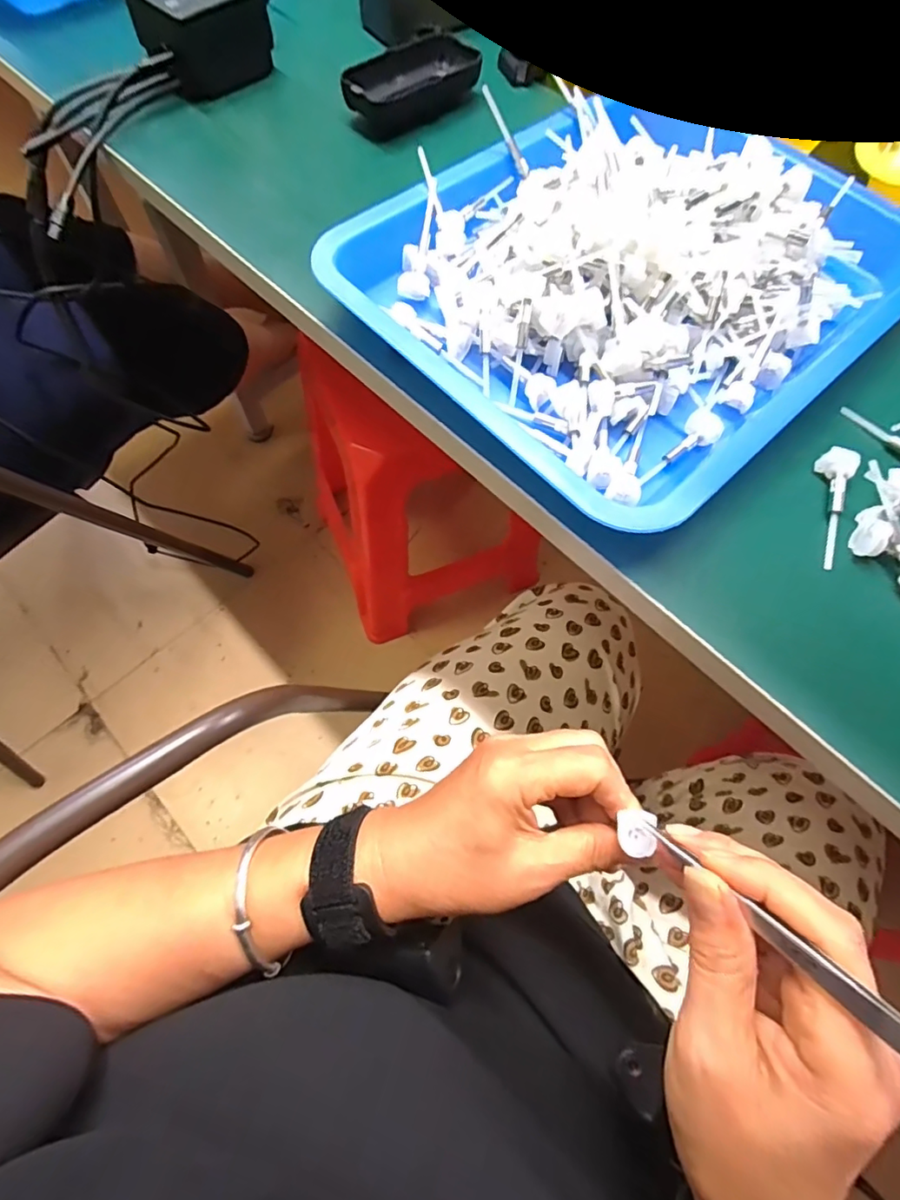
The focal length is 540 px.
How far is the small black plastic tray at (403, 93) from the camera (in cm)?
41.4
